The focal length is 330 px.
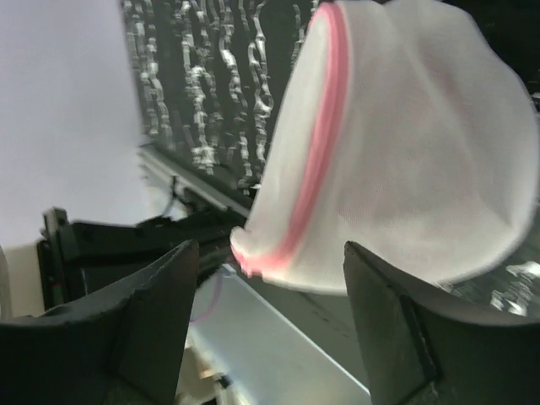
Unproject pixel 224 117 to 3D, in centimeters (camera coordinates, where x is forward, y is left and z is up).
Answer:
(43.5, 6.4, 11.6)

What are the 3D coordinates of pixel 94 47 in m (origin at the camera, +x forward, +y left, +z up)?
(0.581, 0.319, 0.282)

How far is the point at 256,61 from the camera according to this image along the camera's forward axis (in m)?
0.35

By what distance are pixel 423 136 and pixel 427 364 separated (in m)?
0.17

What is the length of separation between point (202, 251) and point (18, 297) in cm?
9.9

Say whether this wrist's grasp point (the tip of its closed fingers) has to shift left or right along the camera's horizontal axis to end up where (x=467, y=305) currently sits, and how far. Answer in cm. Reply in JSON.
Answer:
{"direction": "right", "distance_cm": 4.8}

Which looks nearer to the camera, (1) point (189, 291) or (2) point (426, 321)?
(2) point (426, 321)

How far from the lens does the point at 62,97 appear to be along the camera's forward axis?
58.1 cm

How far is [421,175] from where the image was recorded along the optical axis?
0.681ft

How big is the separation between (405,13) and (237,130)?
0.835ft

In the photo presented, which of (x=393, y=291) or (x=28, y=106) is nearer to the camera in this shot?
(x=393, y=291)

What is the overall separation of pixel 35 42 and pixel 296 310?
58.8 cm

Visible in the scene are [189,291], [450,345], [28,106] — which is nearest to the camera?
[450,345]

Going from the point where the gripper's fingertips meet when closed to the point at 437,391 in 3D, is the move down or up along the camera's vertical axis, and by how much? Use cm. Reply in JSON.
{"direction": "down", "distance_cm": 2.0}

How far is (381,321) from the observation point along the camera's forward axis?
0.320 feet

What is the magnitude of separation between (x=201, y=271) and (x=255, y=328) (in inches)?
15.28

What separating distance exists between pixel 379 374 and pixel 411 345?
3.0 centimetres

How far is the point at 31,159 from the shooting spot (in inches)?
23.23

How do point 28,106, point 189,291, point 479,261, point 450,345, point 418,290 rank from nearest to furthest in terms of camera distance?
point 450,345, point 418,290, point 189,291, point 479,261, point 28,106

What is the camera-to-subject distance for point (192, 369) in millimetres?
1422

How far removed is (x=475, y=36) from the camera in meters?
0.20

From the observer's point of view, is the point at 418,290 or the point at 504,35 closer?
the point at 418,290

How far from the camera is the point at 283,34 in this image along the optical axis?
0.31 metres

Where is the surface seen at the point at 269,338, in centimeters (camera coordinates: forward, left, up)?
(54.9, 0.6, -22.1)

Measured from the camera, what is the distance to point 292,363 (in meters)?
0.52

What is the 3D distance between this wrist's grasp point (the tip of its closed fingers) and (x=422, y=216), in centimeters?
11.3

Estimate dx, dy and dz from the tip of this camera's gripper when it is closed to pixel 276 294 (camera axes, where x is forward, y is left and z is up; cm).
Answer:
(33.3, -0.6, -10.9)
